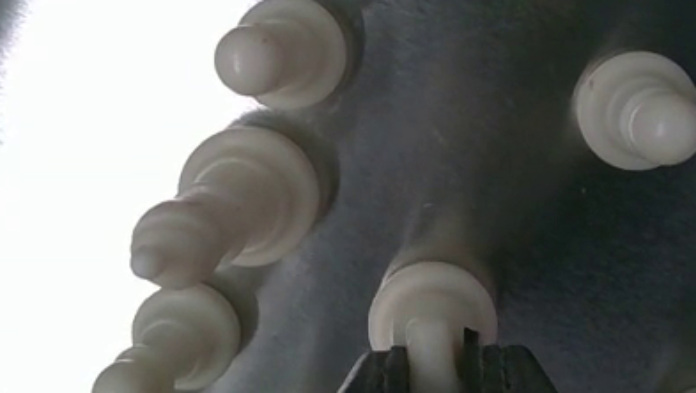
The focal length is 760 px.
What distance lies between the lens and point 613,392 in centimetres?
11.1

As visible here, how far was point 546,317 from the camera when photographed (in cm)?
11.0

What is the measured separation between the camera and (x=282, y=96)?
104 mm

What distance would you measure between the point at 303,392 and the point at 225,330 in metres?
0.016

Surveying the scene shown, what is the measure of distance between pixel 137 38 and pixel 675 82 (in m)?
0.076

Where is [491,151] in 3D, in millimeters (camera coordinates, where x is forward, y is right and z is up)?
(106, 20, 6)

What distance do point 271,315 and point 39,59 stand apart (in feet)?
0.168

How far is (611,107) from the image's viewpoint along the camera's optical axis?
0.094 meters

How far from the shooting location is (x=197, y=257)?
8.5 centimetres

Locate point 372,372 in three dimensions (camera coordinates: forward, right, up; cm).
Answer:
(8.7, 0.3, -1.9)

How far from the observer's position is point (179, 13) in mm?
111

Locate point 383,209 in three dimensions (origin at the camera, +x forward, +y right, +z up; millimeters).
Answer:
(111, 5, -2)

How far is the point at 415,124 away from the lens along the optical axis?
0.353ft

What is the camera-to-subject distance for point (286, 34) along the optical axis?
98mm

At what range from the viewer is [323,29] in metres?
0.102

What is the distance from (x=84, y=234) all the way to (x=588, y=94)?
0.078 m

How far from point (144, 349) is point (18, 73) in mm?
45

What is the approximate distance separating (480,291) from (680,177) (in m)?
0.032
